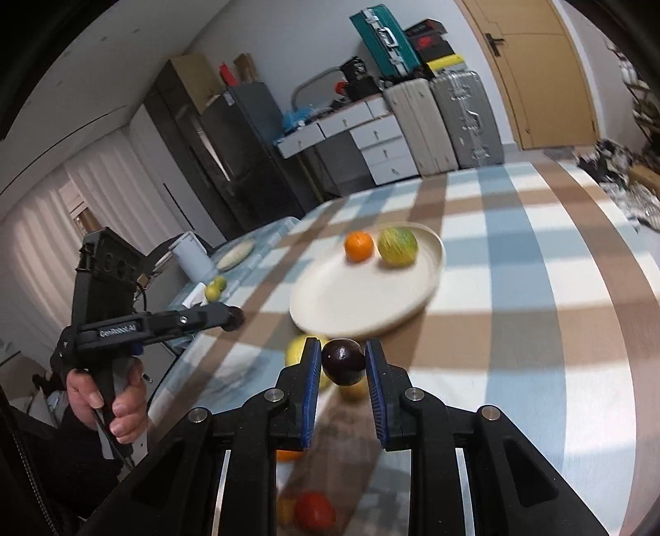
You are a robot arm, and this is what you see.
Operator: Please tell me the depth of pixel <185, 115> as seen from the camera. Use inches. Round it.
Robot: 73
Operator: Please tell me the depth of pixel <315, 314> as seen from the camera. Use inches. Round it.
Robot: 12
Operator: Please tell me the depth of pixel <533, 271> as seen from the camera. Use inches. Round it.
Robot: 8
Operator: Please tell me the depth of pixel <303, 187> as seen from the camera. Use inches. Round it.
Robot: 89
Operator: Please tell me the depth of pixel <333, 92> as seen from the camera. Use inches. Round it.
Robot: 70
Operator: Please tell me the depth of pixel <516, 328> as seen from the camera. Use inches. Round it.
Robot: 7
